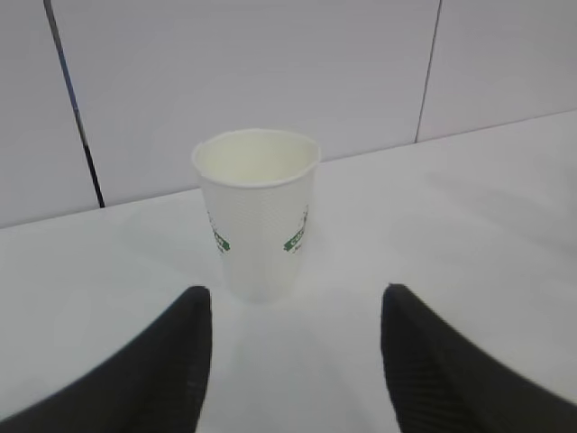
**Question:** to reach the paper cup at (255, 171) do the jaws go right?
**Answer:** No

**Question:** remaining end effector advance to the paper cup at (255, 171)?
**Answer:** Roughly 26.0 cm

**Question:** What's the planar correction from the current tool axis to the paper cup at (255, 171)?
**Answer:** 3.5 cm to the left / 3.4 cm down

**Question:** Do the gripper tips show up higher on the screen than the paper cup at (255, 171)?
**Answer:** No

